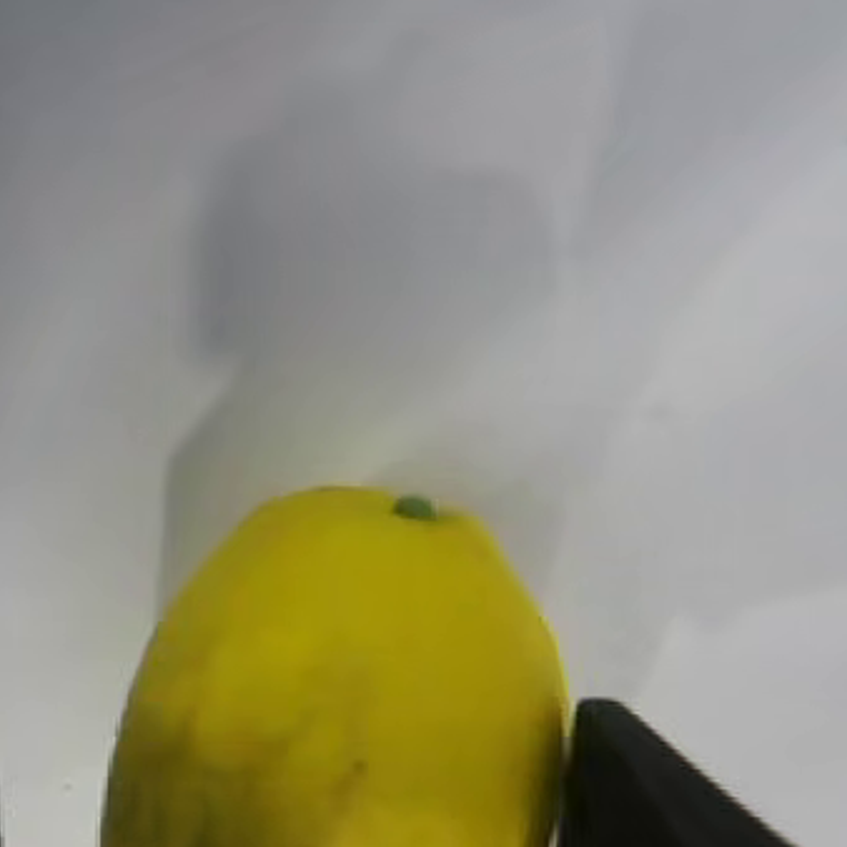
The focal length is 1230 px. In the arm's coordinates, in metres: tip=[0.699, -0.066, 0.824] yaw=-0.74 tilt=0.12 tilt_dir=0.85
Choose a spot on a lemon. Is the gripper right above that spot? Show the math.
Lemon: pixel (329, 800)
Going straight down, the gripper lands at: (272, 790)
Offset right in the image ~ 0.005 m
Offset up in the image ~ 0.008 m
Image right, in the arm's axes = (cos(yaw), sin(yaw)) = (cos(-0.74), sin(-0.74)) = (0.738, -0.674)
Image up, in the arm's axes = (-sin(yaw), cos(yaw)) = (0.674, 0.738)
Move = offset right * image right + offset up * image up = 0.005 * (0.738, -0.674) + 0.008 * (0.674, 0.738) = (0.009, 0.003) m
Goal = tip + move = (0.699, -0.066) + (0.009, 0.003) = (0.708, -0.063) m
Length of the move = sqrt(0.009**2 + 0.003**2) = 0.009 m
Lined up (within 0.02 m)? 0.009 < 0.02, so yes
